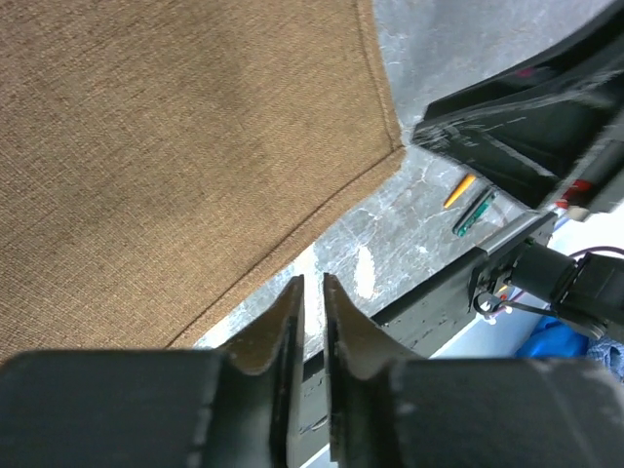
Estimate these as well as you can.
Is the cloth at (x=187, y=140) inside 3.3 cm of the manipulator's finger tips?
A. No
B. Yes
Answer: A.
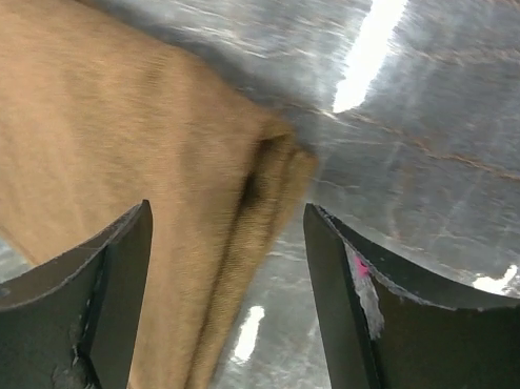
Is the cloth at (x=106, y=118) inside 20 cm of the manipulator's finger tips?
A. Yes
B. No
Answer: A.
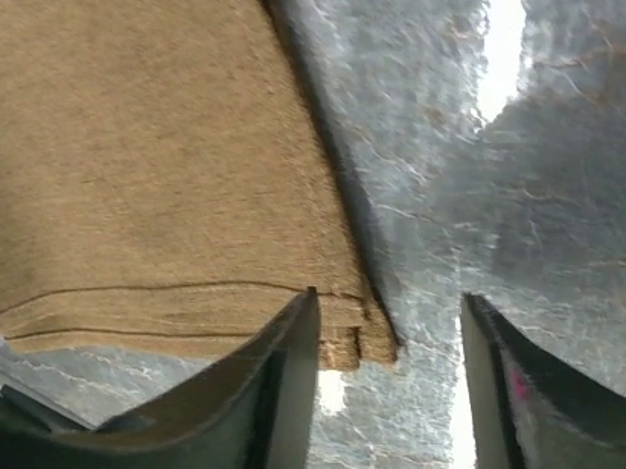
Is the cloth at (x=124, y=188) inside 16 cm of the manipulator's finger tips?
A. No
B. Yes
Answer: B.
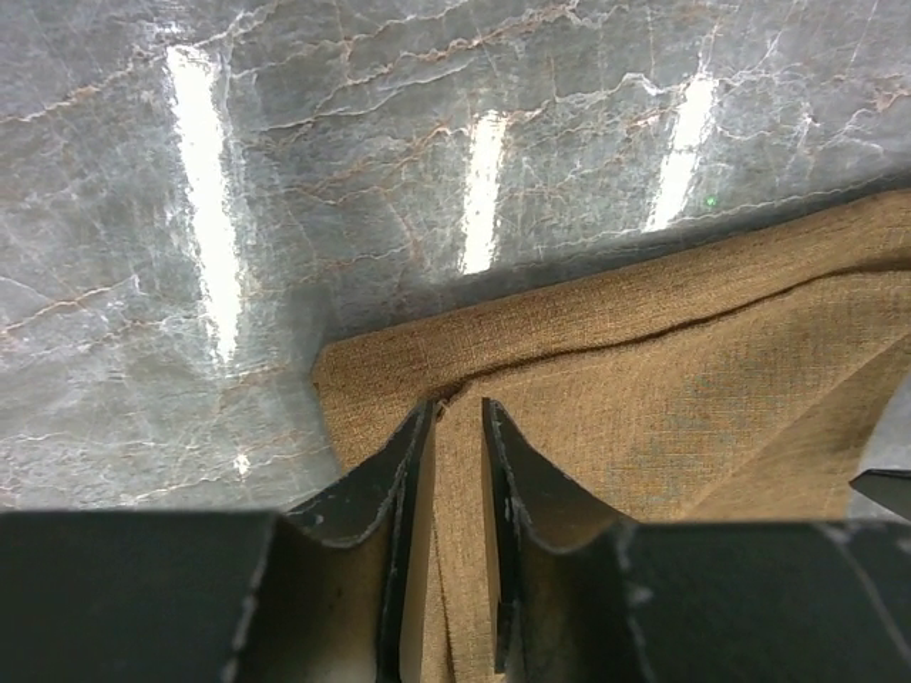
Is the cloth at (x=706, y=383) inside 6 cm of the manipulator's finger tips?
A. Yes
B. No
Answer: B.
